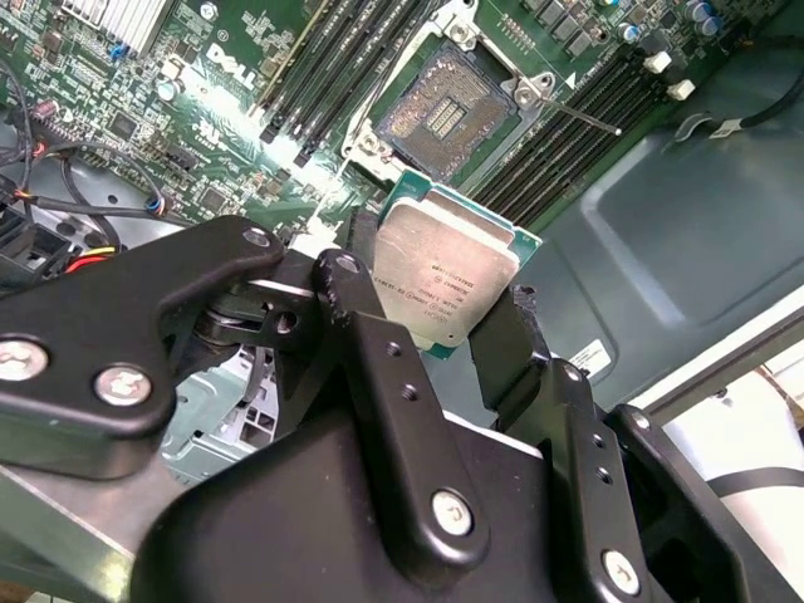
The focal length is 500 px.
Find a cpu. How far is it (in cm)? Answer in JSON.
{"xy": [446, 278], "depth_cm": 14.7}
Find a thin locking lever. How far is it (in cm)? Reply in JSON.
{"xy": [579, 116], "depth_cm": 26.3}
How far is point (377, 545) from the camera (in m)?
0.062
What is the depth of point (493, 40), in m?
0.243
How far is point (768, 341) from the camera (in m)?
0.159
